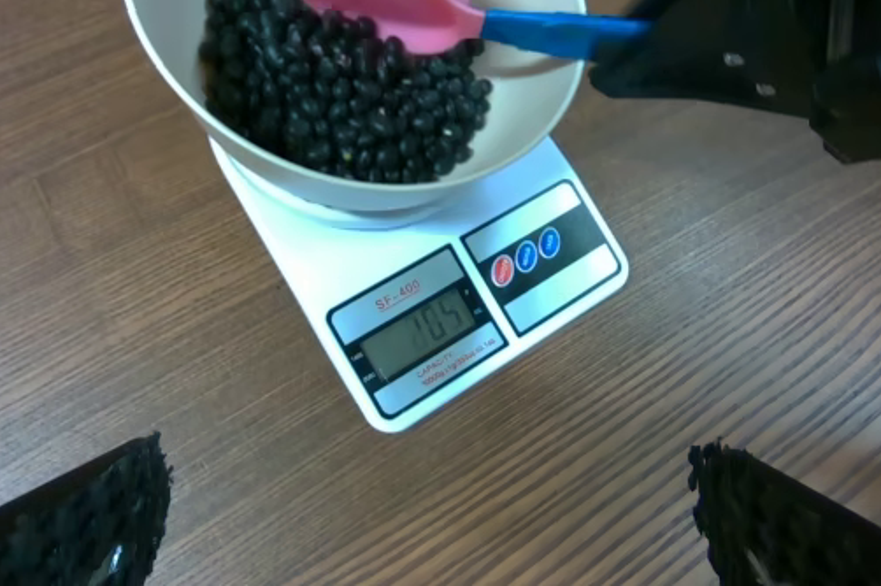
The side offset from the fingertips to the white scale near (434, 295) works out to 0.2 in left.
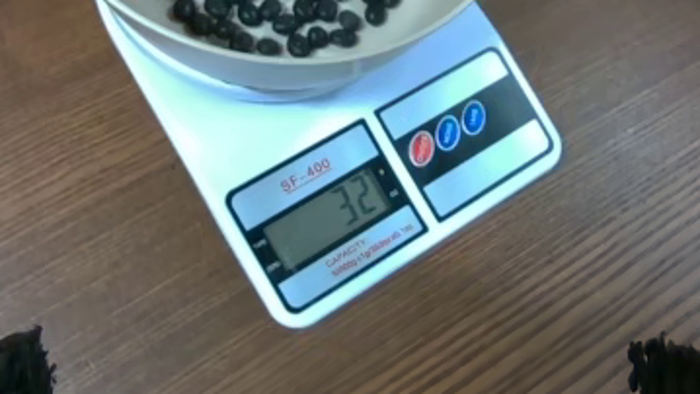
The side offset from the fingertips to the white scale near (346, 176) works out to 0.2 in left.
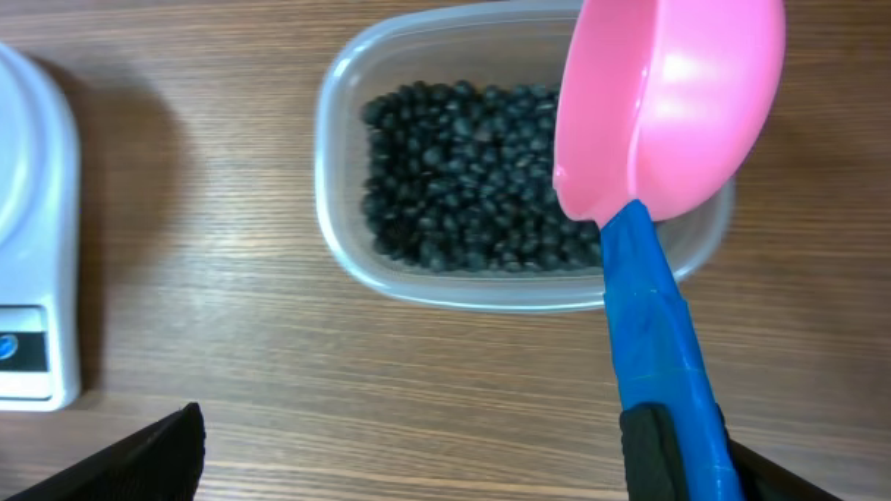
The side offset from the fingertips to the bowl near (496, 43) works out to 1.0 in right.
